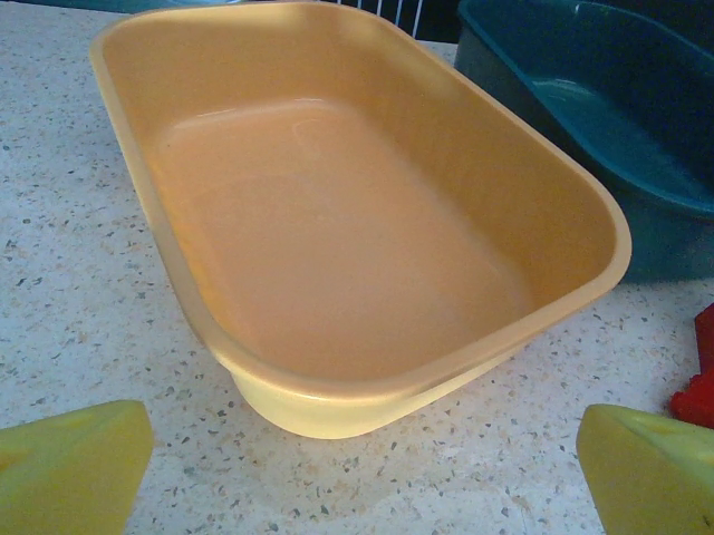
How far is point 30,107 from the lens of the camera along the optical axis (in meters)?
0.272

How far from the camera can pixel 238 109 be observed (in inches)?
11.27

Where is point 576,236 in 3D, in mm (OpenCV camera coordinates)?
(89, -12, 176)

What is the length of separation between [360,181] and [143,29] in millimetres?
143

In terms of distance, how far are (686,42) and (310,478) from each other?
38.2 centimetres

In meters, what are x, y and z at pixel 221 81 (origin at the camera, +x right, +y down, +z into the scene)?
(-0.086, -0.117, 0.273)

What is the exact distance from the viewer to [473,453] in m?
0.163

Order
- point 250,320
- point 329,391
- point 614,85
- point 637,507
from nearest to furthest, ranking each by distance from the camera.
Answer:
point 637,507 → point 329,391 → point 250,320 → point 614,85

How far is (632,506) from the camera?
0.076m

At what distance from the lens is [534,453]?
0.543ft

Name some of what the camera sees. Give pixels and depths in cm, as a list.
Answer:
- red brick (701, 379): 18.2 cm
- orange-yellow tub (335, 223): 23.1 cm
- teal tub (602, 123): 34.1 cm

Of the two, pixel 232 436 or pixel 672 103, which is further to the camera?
pixel 672 103

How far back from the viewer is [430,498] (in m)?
0.150

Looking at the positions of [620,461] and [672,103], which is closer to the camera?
[620,461]

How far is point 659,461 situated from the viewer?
0.069 meters

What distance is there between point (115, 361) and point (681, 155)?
1.243ft

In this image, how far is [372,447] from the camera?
0.160 meters

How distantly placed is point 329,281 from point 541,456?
0.375 feet
